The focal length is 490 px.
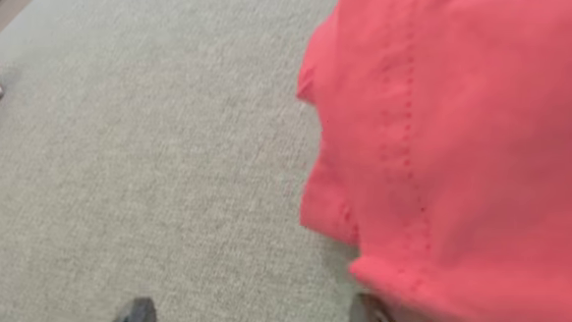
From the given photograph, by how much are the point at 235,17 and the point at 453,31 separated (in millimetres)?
161

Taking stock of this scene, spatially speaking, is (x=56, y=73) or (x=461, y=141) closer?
(x=461, y=141)

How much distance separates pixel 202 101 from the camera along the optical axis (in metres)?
0.201

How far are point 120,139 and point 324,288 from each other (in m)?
0.127

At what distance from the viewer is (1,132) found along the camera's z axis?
0.279m

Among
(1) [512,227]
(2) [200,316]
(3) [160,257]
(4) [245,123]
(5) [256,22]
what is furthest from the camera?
(5) [256,22]

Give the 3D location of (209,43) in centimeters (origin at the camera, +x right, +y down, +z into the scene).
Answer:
(-3.4, -5.1, 22.8)

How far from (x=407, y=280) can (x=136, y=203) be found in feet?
0.403

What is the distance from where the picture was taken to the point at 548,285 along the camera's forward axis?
0.064 meters

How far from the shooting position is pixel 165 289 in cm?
14.7

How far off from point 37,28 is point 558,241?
0.408 meters

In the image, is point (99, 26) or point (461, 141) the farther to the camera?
point (99, 26)

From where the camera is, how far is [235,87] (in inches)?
7.77

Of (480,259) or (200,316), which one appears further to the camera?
(200,316)

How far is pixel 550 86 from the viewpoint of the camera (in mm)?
69

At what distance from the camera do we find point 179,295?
0.143 metres

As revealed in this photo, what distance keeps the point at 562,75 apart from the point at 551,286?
2.7 cm

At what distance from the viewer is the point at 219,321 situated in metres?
0.131

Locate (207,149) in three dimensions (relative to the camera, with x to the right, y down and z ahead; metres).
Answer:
(-0.028, -0.004, 0.180)

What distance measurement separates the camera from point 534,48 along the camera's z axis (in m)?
0.073

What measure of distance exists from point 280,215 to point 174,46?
13.1 centimetres

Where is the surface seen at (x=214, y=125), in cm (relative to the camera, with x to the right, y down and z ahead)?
(-2.7, -1.3, 18.7)

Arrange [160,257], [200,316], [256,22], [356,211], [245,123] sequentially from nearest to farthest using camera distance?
[356,211] < [200,316] < [160,257] < [245,123] < [256,22]
